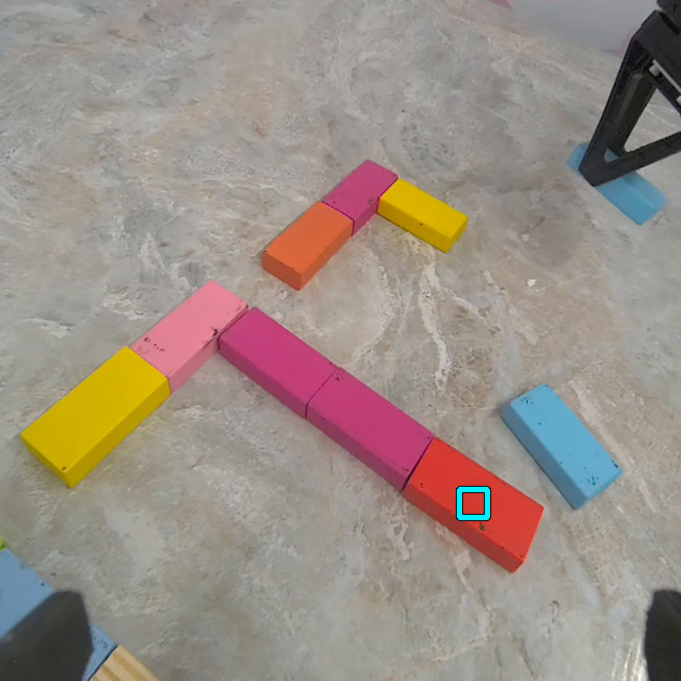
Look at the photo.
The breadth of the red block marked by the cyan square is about 3.2 centimetres.
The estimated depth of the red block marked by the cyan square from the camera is 27.2 centimetres.
